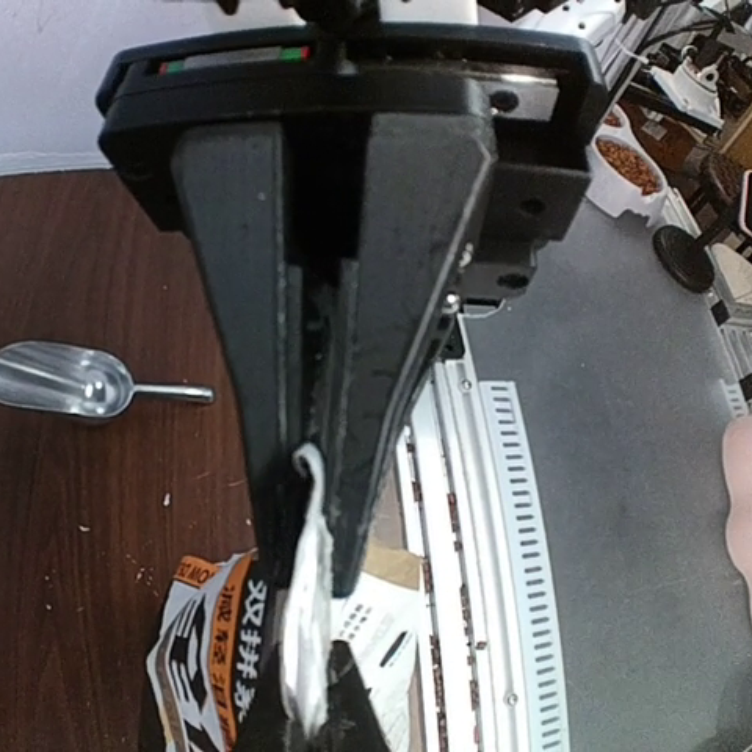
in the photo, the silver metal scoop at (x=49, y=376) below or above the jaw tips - above
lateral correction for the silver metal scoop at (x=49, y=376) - left
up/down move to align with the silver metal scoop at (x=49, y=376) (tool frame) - down 5cm
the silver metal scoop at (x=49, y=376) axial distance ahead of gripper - 27cm
